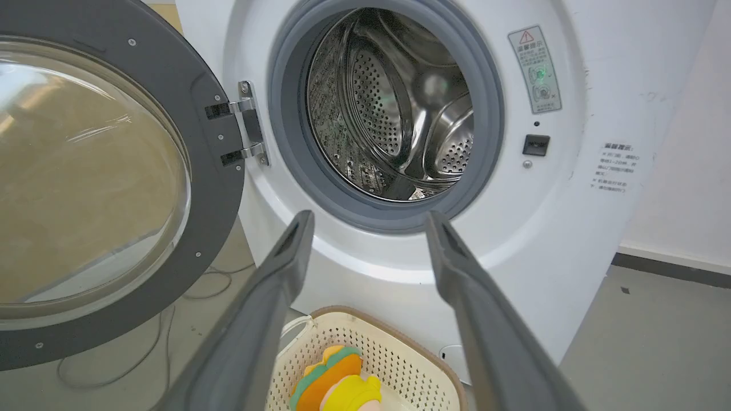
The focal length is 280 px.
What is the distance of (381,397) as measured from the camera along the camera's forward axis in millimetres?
483

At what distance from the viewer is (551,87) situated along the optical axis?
263mm

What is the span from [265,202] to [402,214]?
266 mm

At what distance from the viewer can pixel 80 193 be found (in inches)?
12.46

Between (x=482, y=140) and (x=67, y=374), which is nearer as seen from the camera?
(x=482, y=140)

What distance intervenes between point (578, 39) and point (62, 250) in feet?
1.916

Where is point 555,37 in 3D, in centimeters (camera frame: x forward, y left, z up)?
(24.3, -17.2, 15.1)

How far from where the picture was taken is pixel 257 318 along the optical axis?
69 mm

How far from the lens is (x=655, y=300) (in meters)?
0.663

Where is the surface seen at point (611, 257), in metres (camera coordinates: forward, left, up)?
(0.294, -0.268, -0.057)

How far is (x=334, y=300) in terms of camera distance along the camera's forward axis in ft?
1.915

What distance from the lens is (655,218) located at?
2.178 feet

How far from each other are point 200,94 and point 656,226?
1.027 meters

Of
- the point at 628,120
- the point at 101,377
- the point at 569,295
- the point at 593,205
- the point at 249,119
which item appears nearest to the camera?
the point at 628,120

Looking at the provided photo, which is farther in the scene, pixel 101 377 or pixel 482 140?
pixel 101 377

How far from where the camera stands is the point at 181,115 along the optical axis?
14.75 inches

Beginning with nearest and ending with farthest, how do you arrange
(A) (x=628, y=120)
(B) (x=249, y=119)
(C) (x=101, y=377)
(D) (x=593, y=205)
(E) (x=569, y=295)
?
(A) (x=628, y=120)
(D) (x=593, y=205)
(E) (x=569, y=295)
(B) (x=249, y=119)
(C) (x=101, y=377)

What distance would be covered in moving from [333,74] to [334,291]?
501 millimetres

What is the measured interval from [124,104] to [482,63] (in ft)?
1.342

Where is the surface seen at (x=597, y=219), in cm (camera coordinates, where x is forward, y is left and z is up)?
(28.2, -24.1, -1.5)

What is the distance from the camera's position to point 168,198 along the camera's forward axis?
0.393 metres

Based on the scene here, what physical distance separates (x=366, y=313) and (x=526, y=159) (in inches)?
15.66

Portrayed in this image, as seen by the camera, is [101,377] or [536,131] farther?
[101,377]
